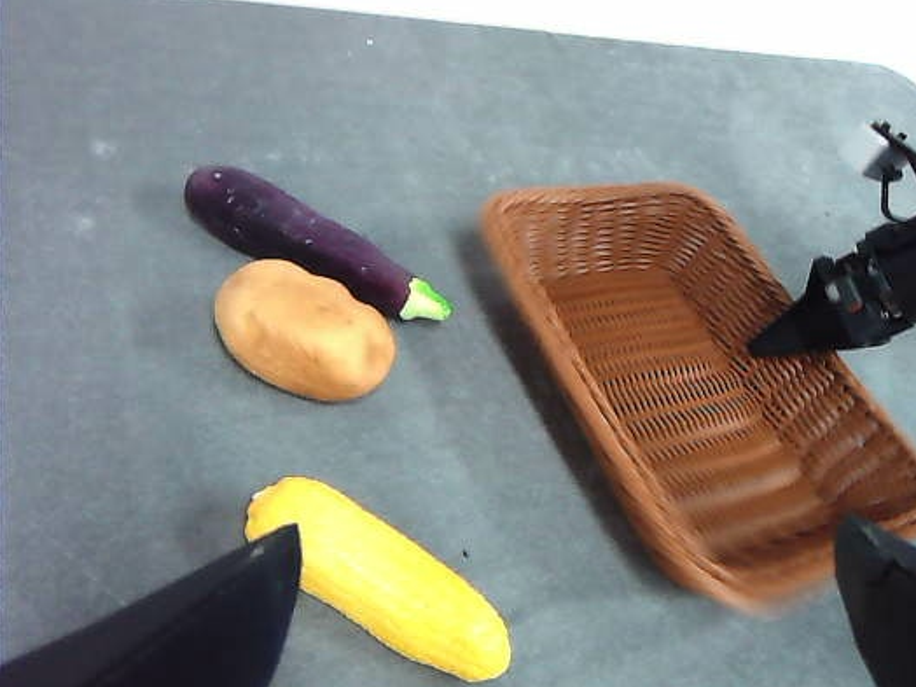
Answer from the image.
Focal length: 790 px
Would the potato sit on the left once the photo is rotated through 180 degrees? no
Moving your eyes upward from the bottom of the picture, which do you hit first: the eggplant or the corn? the corn
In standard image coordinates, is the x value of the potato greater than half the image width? no
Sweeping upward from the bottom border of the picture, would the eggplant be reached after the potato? yes
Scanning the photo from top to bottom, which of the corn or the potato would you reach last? the corn
